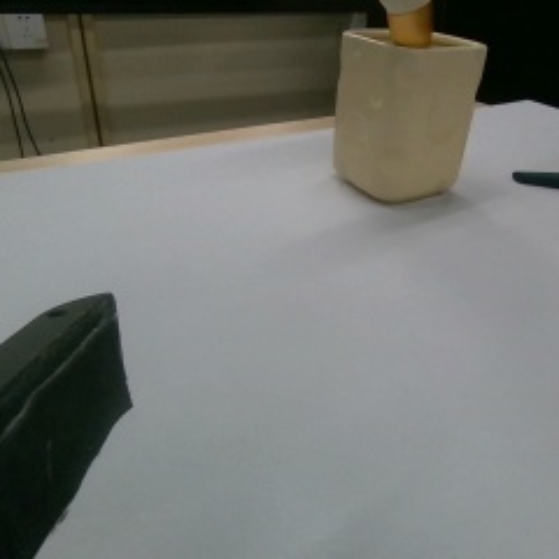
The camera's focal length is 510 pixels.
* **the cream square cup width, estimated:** 3.8 in.
